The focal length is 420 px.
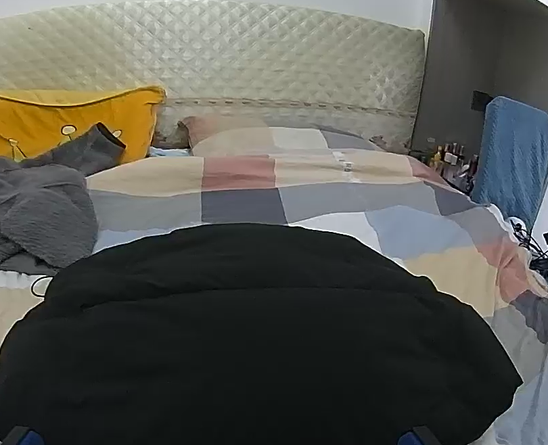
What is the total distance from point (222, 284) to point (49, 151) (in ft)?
2.905

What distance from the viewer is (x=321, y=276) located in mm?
422

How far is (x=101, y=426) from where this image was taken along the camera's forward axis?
0.271m

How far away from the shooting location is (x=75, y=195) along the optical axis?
0.761 metres

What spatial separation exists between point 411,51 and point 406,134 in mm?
340

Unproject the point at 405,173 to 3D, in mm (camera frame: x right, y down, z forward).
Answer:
(388, -156, 1192)

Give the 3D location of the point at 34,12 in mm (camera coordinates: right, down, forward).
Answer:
(-722, -732, 1070)

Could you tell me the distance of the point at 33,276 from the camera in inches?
24.26

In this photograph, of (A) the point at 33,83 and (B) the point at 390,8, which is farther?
(B) the point at 390,8

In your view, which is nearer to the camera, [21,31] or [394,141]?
[21,31]

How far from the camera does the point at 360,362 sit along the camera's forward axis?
347mm

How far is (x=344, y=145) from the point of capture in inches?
50.00

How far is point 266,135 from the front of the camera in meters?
1.220

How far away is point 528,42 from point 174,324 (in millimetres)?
1749

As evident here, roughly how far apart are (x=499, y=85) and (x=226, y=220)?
143.4 cm

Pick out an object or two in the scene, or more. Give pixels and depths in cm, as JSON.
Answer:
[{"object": "yellow pillow", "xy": [62, 121], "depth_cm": 110.8}, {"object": "cream quilted headboard", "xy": [183, 47], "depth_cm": 125.5}, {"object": "large black garment", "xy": [244, 357], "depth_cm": 32.4}]

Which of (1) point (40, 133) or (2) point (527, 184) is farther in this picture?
(2) point (527, 184)

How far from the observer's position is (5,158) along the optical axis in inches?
36.54
